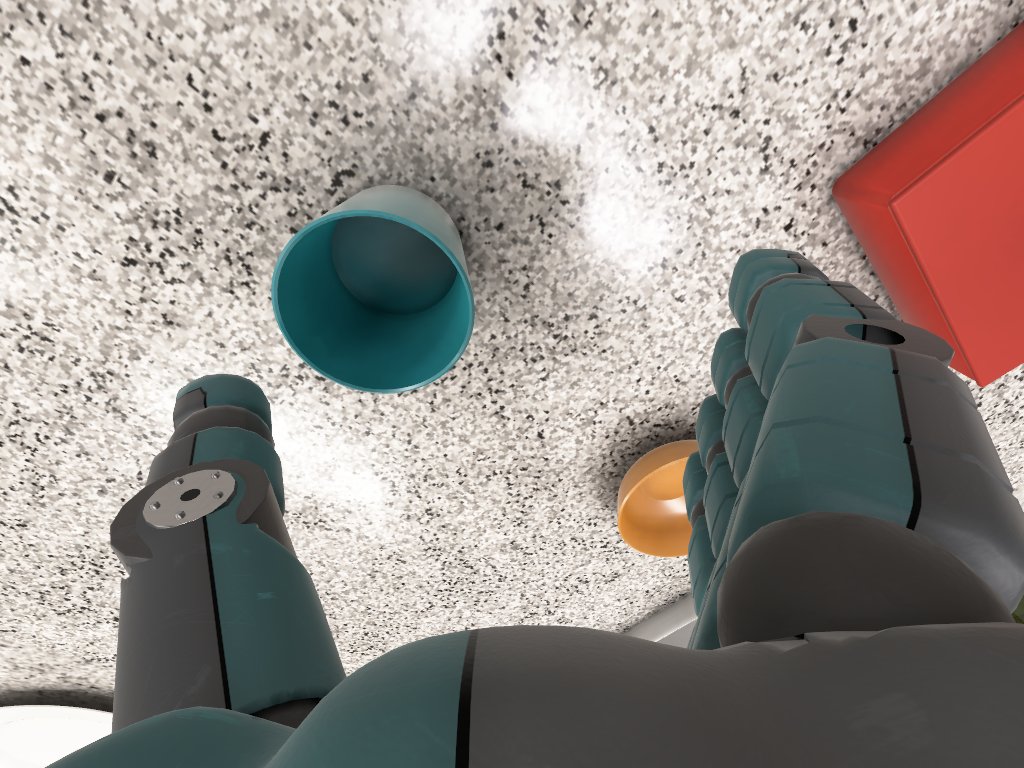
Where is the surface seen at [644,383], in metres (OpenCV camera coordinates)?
(0.103, 0.000, 0.359)

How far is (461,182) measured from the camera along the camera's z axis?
0.881 ft

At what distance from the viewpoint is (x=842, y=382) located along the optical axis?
0.232ft

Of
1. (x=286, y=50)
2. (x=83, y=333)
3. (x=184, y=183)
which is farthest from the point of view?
(x=83, y=333)

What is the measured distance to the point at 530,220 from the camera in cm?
28.4

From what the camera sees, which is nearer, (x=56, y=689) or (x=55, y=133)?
(x=55, y=133)

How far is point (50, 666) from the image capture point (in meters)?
0.48

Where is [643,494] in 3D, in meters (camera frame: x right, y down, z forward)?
(0.119, 0.100, 0.416)

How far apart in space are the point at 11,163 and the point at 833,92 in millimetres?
449

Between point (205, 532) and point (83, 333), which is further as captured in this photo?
point (83, 333)

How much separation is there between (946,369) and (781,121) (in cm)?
25.8

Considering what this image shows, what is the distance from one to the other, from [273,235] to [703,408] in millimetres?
256

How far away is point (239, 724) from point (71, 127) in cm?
32.1

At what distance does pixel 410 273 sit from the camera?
285 millimetres

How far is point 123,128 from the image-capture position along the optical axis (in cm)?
23.9

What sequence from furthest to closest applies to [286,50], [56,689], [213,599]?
[56,689], [286,50], [213,599]

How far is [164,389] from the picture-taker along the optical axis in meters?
0.32

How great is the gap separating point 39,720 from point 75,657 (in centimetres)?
14.2

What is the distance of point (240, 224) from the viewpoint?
26.9 cm

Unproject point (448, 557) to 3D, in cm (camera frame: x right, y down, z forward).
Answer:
(-6.2, 16.9, 44.8)

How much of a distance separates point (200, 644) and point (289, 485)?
33.4cm

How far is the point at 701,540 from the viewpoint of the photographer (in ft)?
0.51

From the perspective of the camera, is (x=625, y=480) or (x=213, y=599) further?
(x=625, y=480)
